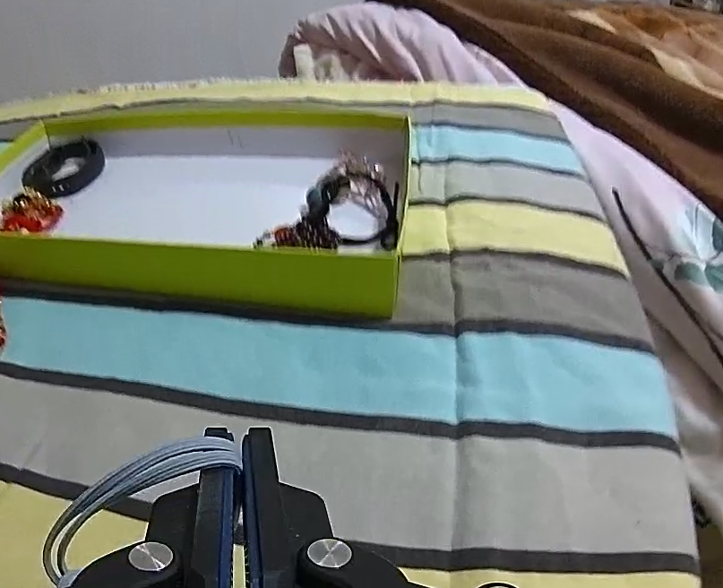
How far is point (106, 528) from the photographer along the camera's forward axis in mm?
162

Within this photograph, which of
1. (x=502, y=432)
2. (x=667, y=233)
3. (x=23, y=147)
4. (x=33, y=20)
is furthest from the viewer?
(x=33, y=20)

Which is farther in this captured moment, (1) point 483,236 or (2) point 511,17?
(2) point 511,17

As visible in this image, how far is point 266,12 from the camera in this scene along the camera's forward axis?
1278 millimetres

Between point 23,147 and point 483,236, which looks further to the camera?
point 23,147

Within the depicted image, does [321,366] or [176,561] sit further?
[321,366]

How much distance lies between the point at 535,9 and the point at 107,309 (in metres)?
0.69

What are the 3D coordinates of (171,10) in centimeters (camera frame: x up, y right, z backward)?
(70.4, -42.9, -116.8)

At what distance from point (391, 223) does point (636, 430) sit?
6.46 inches

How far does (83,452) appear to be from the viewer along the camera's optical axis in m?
0.18

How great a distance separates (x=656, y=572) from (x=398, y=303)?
159 millimetres

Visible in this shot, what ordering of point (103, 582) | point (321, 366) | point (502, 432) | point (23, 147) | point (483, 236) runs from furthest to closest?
point (23, 147) > point (483, 236) > point (321, 366) > point (502, 432) > point (103, 582)

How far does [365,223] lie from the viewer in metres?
0.30

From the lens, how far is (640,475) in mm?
182

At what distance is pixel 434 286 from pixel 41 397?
0.18 meters

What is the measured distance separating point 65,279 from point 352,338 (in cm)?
15.0

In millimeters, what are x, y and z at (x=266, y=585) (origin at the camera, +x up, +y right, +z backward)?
(-43, -12, -73)

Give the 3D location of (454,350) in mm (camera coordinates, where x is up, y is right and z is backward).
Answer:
(-23, 40, -229)

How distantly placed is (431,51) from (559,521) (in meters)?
0.55

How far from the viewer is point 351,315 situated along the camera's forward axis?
0.24 meters

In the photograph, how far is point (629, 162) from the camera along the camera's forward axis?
0.44m

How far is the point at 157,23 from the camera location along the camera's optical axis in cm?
117.4

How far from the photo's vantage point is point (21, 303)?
9.71 inches
